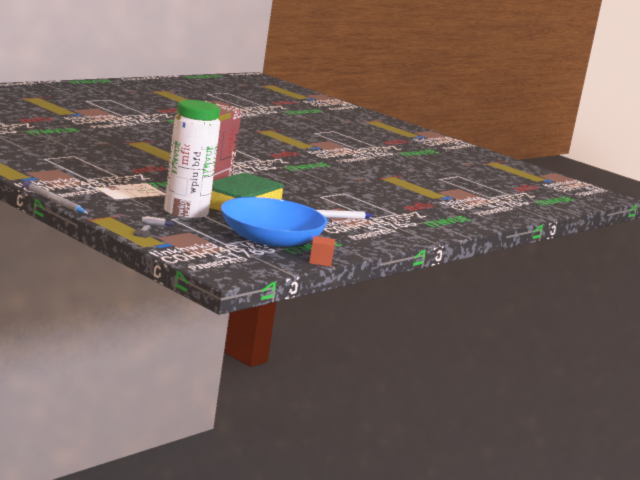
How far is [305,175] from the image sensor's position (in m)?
2.000

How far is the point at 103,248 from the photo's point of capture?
1.598m

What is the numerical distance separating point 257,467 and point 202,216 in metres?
1.322

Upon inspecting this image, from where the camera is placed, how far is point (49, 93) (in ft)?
7.451

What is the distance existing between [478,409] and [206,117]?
192.8 centimetres

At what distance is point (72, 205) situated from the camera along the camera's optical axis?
5.417 ft

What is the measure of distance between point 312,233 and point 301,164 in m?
0.458

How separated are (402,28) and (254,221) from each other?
3798 millimetres

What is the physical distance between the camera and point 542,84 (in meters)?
6.238

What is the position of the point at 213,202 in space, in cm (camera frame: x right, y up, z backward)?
(-14.8, 5.2, -174.9)

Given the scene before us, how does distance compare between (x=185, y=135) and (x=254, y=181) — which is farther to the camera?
(x=254, y=181)

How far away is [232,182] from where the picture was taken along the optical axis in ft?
5.840

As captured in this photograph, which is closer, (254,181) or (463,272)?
(254,181)

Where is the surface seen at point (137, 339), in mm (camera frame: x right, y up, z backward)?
(-399, -218, -2759)

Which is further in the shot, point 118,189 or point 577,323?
point 577,323

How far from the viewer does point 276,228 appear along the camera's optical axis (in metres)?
1.701

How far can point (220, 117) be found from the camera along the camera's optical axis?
1771 mm
